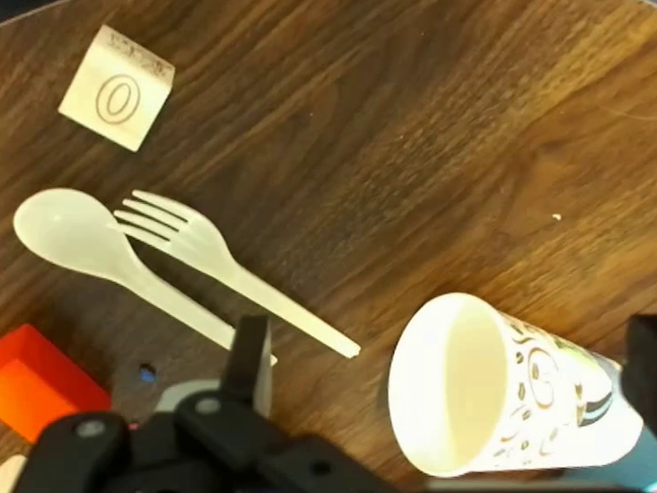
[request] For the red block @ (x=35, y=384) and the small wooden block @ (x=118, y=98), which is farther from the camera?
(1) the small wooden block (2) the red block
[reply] 2
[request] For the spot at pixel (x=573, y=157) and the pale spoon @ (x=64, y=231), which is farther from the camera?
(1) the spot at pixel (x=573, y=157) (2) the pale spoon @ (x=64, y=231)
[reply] 1
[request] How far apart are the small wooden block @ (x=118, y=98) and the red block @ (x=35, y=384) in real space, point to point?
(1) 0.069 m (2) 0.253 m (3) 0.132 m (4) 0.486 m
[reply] 3
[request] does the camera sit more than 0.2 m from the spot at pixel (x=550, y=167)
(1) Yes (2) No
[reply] 1
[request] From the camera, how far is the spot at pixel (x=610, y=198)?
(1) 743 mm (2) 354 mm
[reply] 2
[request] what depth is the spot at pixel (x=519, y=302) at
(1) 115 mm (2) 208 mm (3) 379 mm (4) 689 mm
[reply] 3
